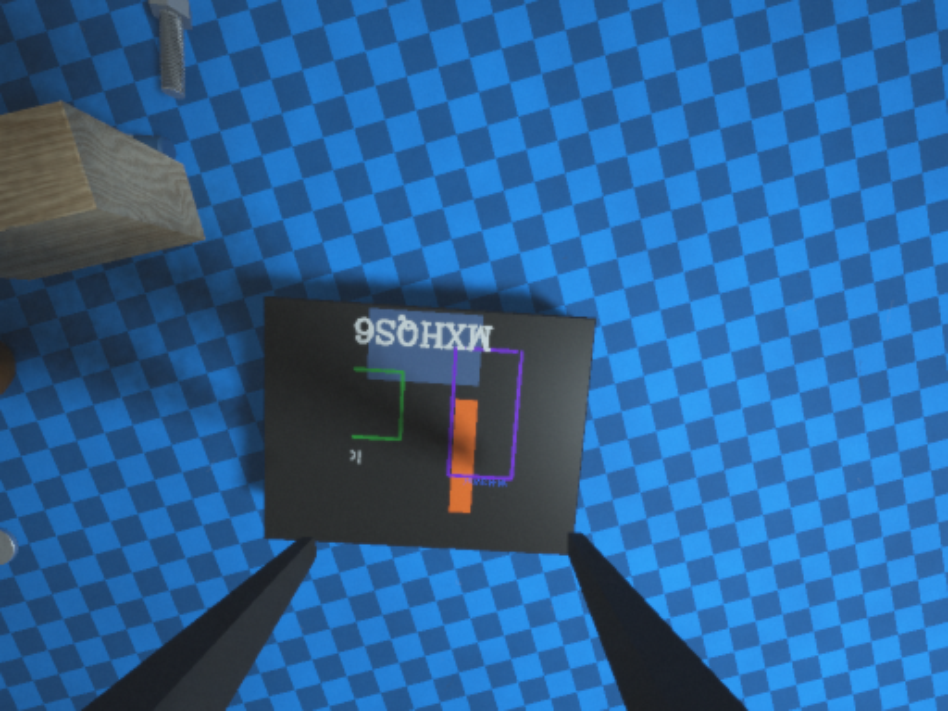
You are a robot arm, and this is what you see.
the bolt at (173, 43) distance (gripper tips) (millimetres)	218
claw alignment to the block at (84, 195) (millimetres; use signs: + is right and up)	(-113, 108)
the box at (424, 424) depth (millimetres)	143
